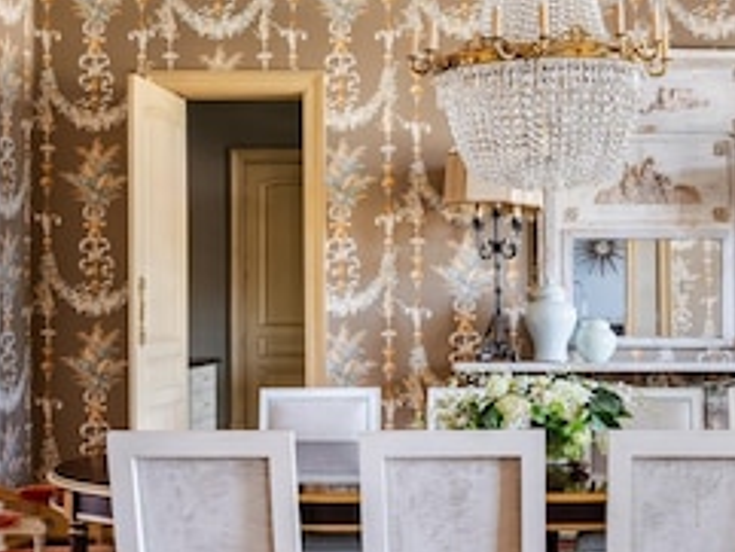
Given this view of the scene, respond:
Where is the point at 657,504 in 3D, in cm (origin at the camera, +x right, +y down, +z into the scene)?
(68, 54, 274)

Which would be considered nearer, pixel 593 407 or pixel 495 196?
pixel 593 407

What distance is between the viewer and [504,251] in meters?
5.88

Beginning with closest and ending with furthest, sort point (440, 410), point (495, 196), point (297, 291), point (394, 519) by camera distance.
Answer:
point (394, 519), point (440, 410), point (495, 196), point (297, 291)

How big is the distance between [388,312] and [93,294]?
147cm

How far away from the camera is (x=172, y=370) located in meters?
6.10

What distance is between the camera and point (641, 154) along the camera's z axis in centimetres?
580

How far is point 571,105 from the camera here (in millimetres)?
3291

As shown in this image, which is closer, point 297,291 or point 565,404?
point 565,404

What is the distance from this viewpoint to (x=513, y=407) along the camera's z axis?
322cm

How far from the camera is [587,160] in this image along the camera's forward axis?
3.45 metres

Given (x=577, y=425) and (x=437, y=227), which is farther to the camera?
(x=437, y=227)

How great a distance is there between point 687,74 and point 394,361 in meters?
2.03

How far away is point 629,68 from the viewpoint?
3290mm

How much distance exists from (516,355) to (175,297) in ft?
5.62

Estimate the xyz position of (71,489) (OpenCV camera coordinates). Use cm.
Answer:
(-74, 54, 319)

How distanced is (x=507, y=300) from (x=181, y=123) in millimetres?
1844

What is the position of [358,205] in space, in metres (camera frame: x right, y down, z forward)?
(-0.03, -0.35, 6.03)

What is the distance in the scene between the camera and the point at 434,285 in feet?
19.6

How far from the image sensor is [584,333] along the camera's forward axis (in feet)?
18.4

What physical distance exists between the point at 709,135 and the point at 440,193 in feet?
4.46

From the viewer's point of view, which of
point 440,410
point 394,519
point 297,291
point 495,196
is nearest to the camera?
point 394,519

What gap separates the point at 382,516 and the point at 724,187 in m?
3.53
